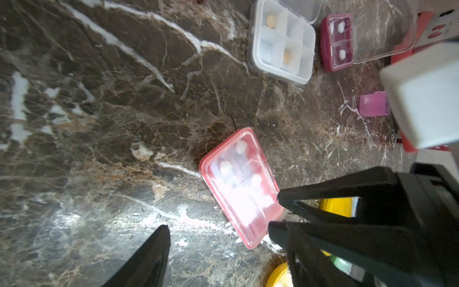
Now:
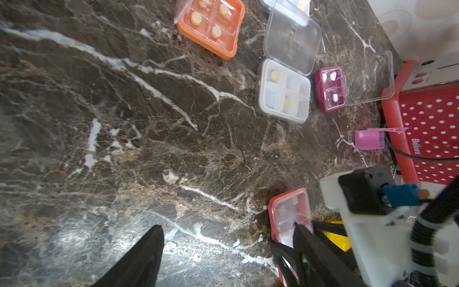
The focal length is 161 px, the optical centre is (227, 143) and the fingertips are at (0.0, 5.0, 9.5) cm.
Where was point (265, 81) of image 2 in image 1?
[260, 26]
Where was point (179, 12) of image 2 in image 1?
out of view
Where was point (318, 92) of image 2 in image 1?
[323, 47]
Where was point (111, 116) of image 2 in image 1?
[43, 70]
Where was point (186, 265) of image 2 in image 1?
[172, 251]
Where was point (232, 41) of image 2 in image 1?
out of view
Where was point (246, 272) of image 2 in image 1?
[241, 251]
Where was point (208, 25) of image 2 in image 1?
out of view
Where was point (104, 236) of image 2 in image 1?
[58, 228]
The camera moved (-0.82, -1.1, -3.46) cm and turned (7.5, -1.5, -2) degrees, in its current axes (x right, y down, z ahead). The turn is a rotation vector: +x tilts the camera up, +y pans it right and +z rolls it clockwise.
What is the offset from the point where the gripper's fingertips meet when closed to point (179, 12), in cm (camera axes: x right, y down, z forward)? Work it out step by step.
Match in image 1: out of view, so can't triangulate
Estimated depth ≈ 15.7 cm
Right of the camera ≈ -4.6 cm
Down from the camera ≈ -12.0 cm
From the fingertips = (right, down, depth) − fingertips = (-4.6, -12.0, 15.7) − (0.0, 5.0, 9.5) = (-4.6, -17.0, 6.2) cm
Between the fingers? no
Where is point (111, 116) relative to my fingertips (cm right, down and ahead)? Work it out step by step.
Match in image 1: (43, 70)
Lens distortion: small
Without the rotation = (43, 70) rotated by (-7.5, 1.5, 2) degrees = (63, 90)
Shift in x = 63 − 111 = -48 px
Pixels from centre = 63 − 227 = -164 px
Depth = (focal length × move right − pixels from centre × move ahead) ÷ shift = (161 × (-0.82) − (-164) × (-3.46)) ÷ (-48) = (-132.02 − 567.44) ÷ (-48) = -699.46 ÷ (-48) = 14.6 cm
Right of the camera = (x − centre x) × depth ÷ focal length = (111 − 227) × 14.6 ÷ 161 = -10.5 cm
Down from the camera = (y − centre y) × depth ÷ focal length = (116 − 143) × 14.6 ÷ 161 = -2.4 cm
From the fingertips = (right, down, depth) − fingertips = (-10.5, -2.4, 14.6) − (0.0, 5.0, 9.5) = (-10.5, -7.4, 5.1) cm
Between the fingers? no
